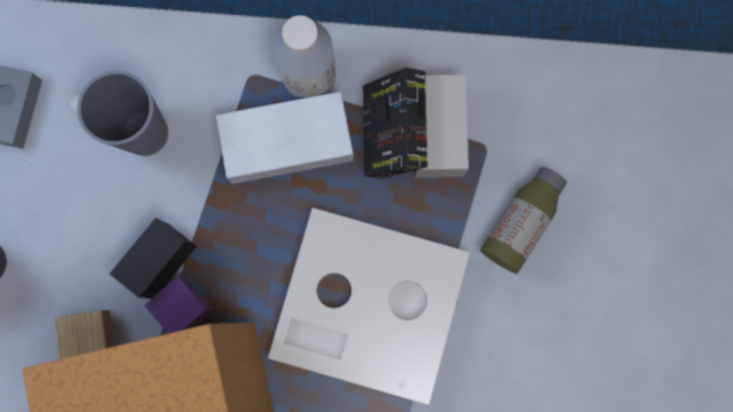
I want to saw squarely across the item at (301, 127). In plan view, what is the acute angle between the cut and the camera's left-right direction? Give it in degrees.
78

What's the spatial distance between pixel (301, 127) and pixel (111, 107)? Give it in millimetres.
181

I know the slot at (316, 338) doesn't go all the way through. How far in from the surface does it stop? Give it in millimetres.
9

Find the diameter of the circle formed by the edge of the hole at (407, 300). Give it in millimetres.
38

